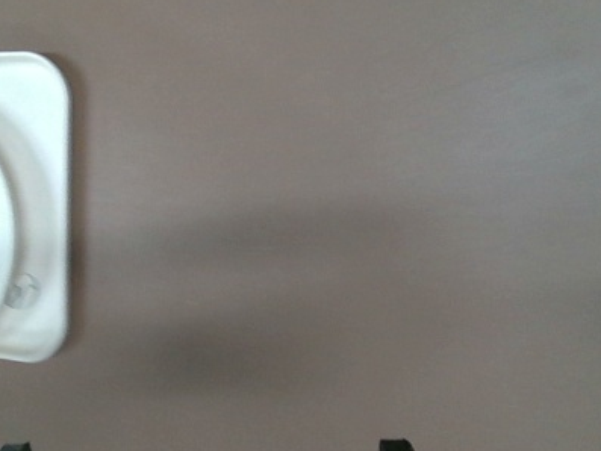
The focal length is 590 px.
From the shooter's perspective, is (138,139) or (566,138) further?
(138,139)

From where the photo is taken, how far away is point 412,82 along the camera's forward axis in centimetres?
35.5

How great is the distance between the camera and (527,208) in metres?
0.35

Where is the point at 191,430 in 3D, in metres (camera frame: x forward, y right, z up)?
(0.399, -0.076, -0.143)

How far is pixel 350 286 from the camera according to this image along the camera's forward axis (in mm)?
372

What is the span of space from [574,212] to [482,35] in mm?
114

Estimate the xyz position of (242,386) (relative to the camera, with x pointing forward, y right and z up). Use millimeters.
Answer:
(390, -39, -109)

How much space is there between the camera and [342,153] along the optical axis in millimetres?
366

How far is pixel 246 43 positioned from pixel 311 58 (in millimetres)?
43

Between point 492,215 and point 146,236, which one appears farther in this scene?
point 146,236

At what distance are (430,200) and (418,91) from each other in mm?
65

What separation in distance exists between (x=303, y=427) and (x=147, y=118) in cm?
23.0

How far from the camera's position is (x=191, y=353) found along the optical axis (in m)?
0.39

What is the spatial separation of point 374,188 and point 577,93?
0.401 feet

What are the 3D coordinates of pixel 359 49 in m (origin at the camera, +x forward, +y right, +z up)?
(0.359, 0.035, 0.106)

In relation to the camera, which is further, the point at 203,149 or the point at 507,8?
the point at 203,149

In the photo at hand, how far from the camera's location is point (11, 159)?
1.323ft

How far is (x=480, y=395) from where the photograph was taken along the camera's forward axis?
14.28 inches

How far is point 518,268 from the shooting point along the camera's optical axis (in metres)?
0.35

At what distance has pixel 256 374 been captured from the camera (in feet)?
1.27

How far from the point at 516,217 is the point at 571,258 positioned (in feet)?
0.12
